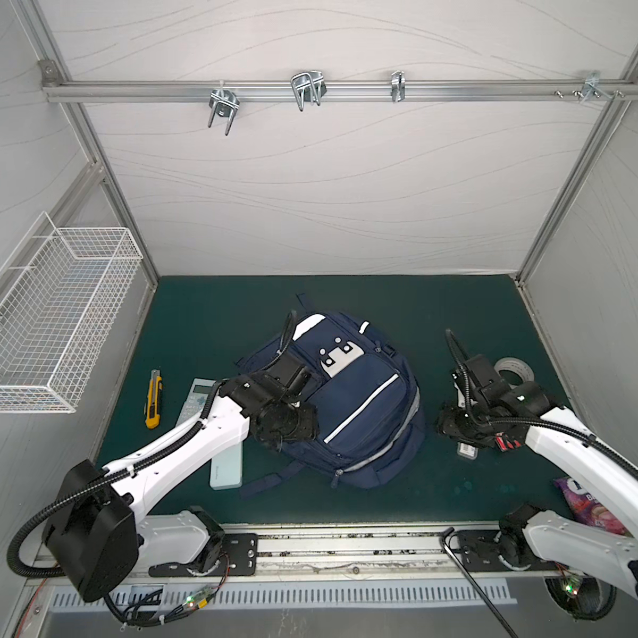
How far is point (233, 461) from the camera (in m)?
0.85
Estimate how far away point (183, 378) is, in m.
0.99
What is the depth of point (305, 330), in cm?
102.4
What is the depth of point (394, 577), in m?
0.73
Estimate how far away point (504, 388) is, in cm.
62.6
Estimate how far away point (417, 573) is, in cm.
74.1
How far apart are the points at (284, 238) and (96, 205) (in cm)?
49.5
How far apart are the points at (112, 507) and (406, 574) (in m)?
0.58
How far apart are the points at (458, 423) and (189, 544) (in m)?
0.50
